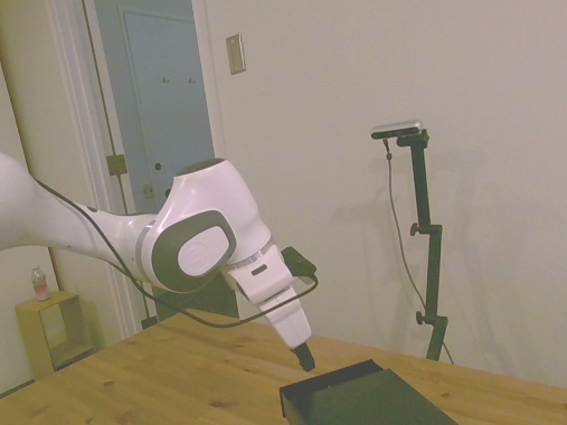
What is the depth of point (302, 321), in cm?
56.1
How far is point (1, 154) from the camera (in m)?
0.414
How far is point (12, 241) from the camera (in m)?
0.435
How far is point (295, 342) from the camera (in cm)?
56.6
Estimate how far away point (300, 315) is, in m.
0.558
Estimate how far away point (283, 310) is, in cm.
55.3
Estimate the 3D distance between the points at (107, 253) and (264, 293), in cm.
21.6
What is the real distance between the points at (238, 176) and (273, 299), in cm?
16.3
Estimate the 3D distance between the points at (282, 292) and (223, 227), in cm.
11.3
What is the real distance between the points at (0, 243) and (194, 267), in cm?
19.7
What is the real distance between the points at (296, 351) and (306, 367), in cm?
4.0
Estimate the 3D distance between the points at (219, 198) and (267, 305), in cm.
14.7
